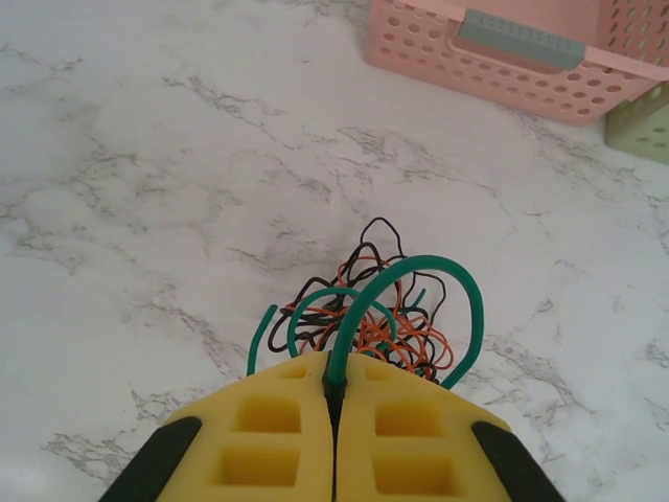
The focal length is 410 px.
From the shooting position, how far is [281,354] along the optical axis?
0.270m

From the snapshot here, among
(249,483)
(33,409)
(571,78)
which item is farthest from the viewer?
(571,78)

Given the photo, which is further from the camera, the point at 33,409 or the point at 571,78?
the point at 571,78

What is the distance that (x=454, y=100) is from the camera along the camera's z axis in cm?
33.3

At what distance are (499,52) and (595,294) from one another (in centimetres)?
18.9

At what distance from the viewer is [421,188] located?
0.311 metres

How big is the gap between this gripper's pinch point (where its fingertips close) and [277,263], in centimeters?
19.6

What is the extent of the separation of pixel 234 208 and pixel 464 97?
207 mm

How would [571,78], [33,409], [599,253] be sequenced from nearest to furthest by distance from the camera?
[33,409] → [571,78] → [599,253]

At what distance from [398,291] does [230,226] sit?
12.7 centimetres

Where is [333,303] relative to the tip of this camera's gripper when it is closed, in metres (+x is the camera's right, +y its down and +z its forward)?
(0.000, 0.006, 0.180)

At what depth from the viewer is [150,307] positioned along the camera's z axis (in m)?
0.270

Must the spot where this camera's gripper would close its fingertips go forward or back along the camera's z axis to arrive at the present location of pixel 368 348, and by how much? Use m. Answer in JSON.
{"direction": "forward", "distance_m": 0.151}

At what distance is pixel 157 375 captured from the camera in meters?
0.260

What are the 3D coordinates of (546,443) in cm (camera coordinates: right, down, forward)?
(14.5, 13.1, 27.3)

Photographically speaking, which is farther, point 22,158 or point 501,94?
point 501,94

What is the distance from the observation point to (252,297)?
0.278 m

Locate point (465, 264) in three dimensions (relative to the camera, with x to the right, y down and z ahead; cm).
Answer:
(9.8, 1.0, 29.9)

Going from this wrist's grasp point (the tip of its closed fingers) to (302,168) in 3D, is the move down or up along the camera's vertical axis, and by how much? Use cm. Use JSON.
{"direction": "up", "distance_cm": 9.0}

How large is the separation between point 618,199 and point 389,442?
35.4cm

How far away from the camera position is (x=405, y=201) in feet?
1.006

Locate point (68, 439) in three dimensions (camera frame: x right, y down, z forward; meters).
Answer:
(-0.161, 0.115, 0.246)

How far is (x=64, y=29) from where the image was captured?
0.314m

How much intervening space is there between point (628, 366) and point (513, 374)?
89 mm

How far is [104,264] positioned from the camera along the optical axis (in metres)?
0.274

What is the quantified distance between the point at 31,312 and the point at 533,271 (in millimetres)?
349
